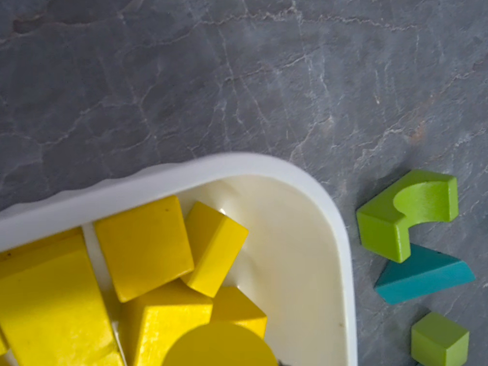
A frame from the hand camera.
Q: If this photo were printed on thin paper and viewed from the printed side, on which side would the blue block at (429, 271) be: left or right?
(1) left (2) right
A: 2
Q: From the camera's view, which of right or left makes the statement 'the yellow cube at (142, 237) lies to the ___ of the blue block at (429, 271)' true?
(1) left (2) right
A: 1
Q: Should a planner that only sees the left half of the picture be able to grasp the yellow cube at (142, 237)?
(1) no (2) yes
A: 2
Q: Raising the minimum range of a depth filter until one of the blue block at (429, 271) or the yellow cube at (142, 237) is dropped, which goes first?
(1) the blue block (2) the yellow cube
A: 2
